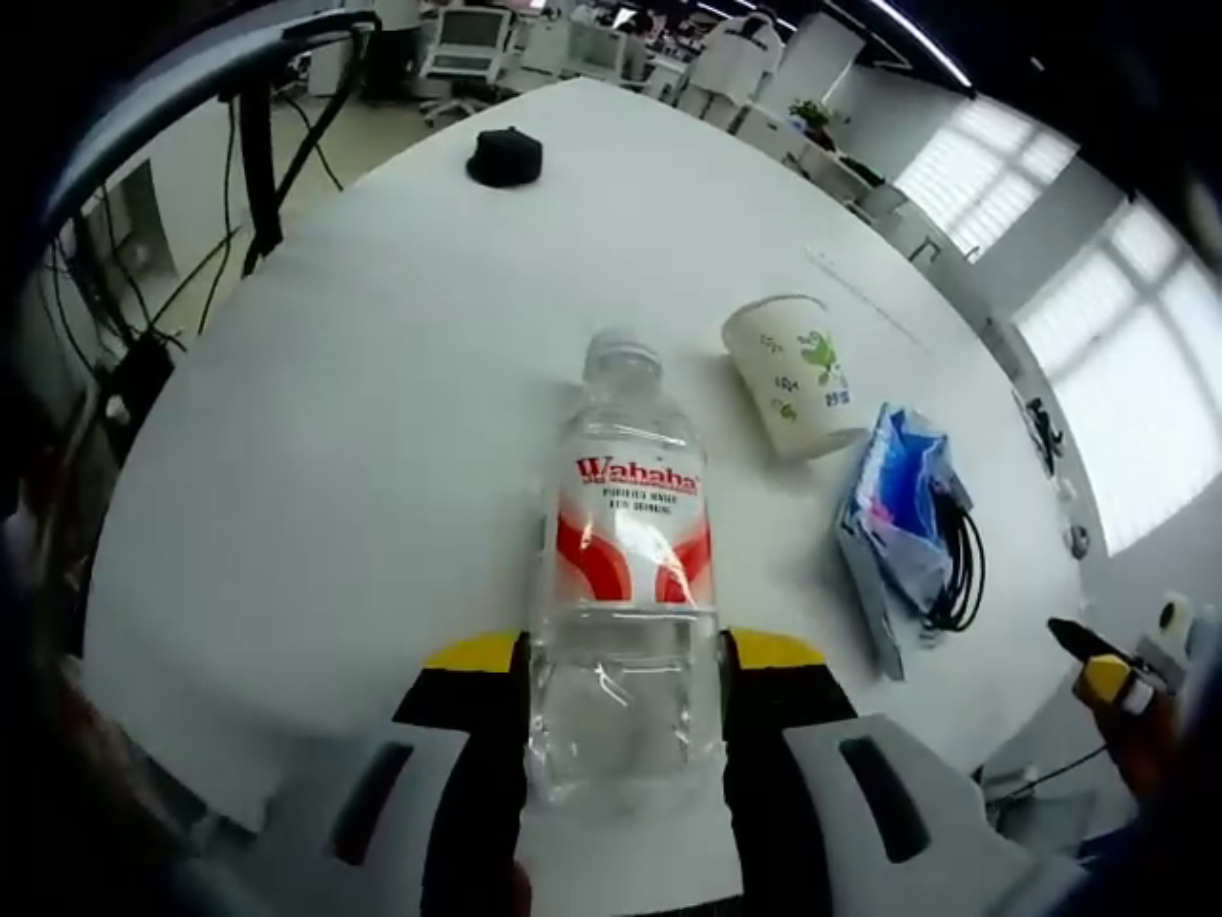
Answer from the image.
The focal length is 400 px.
Prompt: In image coordinates where y increases downward, which object has the bigger y value: the plastic bottle at pixel (625, 679) or the paper cup?
Response: The plastic bottle

Prompt: Sweeping your gaze down the frame from its upper edge, which would you notice first, the paper cup or the plastic bottle at pixel (625, 679)?
Response: The paper cup

